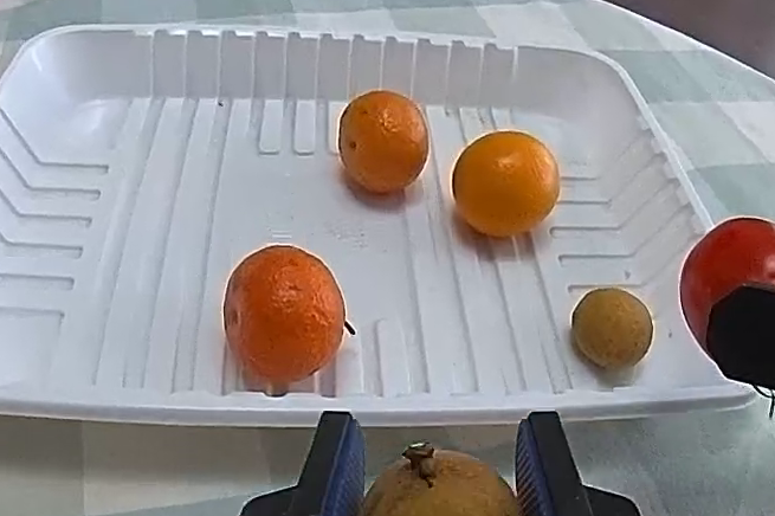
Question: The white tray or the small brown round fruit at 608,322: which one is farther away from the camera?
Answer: The white tray

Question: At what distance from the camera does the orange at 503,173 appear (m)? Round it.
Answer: About 0.26 meters

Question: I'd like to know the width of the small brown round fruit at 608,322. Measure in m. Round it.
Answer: About 0.03 meters

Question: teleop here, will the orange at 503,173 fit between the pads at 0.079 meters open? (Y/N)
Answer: Y

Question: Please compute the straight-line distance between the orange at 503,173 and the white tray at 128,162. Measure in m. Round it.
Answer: About 0.15 meters

